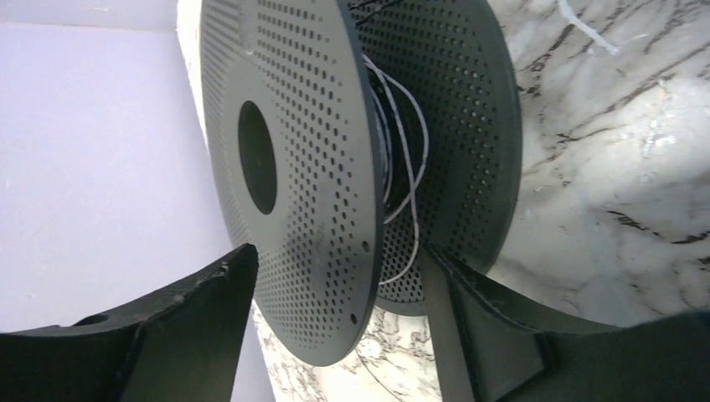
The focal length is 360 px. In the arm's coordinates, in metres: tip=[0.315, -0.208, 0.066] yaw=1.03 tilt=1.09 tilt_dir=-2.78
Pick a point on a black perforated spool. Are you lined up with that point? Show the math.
Black perforated spool: at (432, 41)
Going straight down, the gripper lands at: (340, 251)
Offset right in the picture ≈ 0.000 m
Offset up in the picture ≈ 0.083 m
Picture right, in the arm's axes = (cos(yaw), sin(yaw)) = (cos(1.03), sin(1.03)) = (0.515, 0.857)
Picture up, in the arm's axes = (-sin(yaw), cos(yaw)) = (-0.857, 0.515)
Move = offset right × picture right + offset up × picture up = 0.000 × (0.515, 0.857) + 0.083 × (-0.857, 0.515) = (-0.071, 0.043) m
Target = tip + move = (0.315, -0.208) + (-0.071, 0.043) = (0.244, -0.165) m
Length of the move = √((-0.071)² + 0.043²) = 0.083 m
Lined up (within 0.02 m)? 0.083 ≥ 0.02, so no
